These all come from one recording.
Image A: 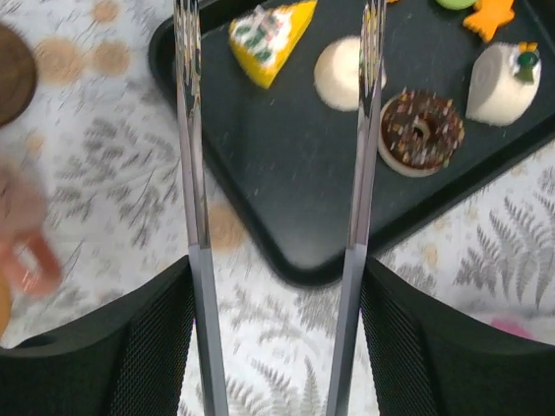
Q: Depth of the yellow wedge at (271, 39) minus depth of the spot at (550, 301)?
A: About -57 mm.
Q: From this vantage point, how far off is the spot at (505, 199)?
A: About 369 mm.
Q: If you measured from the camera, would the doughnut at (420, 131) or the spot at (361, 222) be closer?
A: The spot at (361, 222).
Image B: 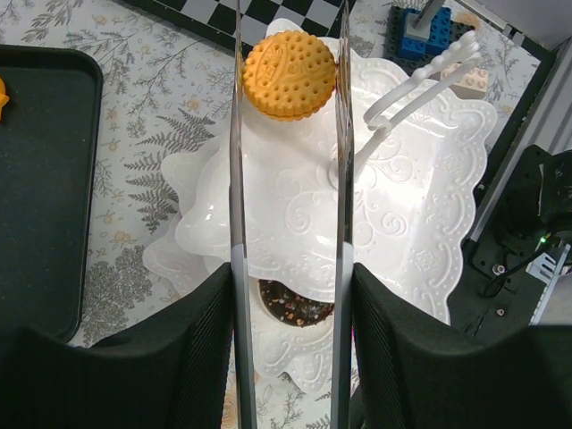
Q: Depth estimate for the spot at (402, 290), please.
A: About 201 mm.
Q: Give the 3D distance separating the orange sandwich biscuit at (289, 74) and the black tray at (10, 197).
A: About 411 mm.
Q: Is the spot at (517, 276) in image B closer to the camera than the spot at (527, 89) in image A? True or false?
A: False.
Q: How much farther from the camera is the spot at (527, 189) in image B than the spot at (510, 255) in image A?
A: 92 mm.
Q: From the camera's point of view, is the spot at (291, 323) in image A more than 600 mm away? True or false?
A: False.
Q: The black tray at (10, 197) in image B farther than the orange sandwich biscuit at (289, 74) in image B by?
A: About 263 mm.
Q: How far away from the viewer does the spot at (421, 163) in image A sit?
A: About 330 mm.
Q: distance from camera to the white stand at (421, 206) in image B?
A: About 215 mm.
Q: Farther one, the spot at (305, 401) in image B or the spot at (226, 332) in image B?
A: The spot at (305, 401) in image B.
